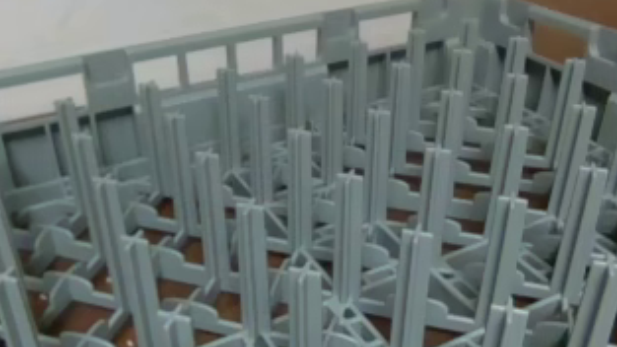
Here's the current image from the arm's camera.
Q1. How far is the spot at pixel [170, 148] from where the picture was taken?
A1. 15.9 inches

Q2. Is the spot at pixel [485, 310] at a shallower depth than the spot at pixel [446, 32]?
A2. Yes

Q3. What's the camera's distance to the spot at pixel [217, 142]?
A3. 18.1 inches

